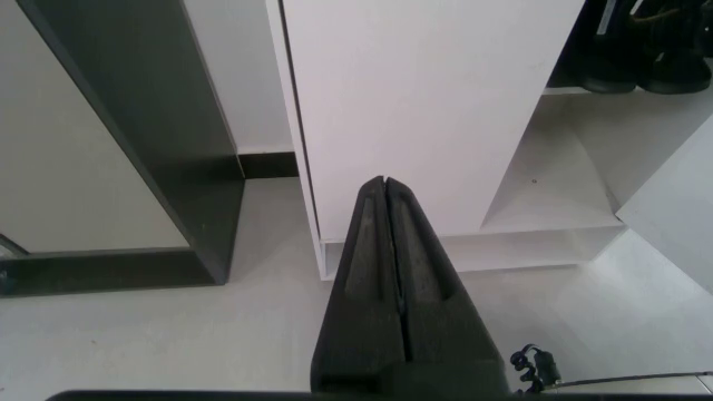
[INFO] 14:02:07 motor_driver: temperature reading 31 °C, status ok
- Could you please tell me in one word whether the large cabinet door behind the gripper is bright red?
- White
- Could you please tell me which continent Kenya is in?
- Kenya is in Africa.
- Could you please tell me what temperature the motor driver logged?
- 31 °C
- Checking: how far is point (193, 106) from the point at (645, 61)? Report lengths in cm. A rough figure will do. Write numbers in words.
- sixty-one centimetres
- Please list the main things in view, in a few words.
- Gripper, white cabinet, black shoes, dark-framed panel, thin cable, floor
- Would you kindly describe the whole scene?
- A dark two-fingered gripper points towards a pale cabinet standing on a light floor. The cabinet is partly open at the right, with dark footwear on an upper shelf and an empty space below. A panel with a dark frame stands at the left, and a thin cable is near the bottom right.
